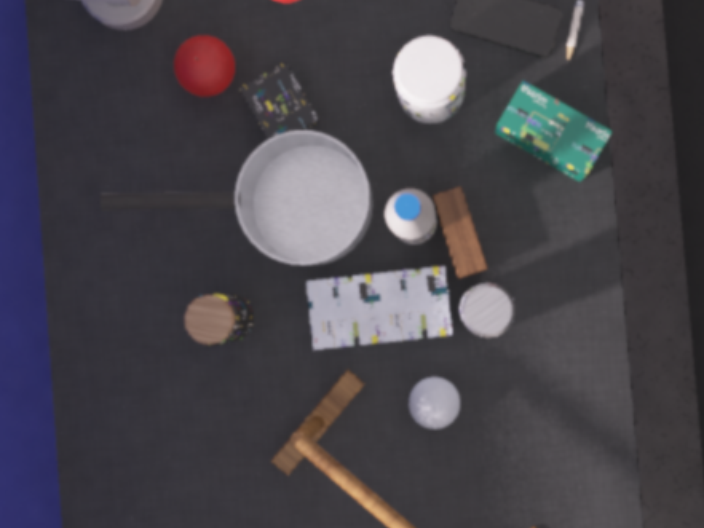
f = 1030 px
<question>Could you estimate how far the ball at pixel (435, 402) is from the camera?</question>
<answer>1.31 m</answer>
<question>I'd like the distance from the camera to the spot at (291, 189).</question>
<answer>1.40 m</answer>
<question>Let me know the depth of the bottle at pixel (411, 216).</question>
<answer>1.16 m</answer>
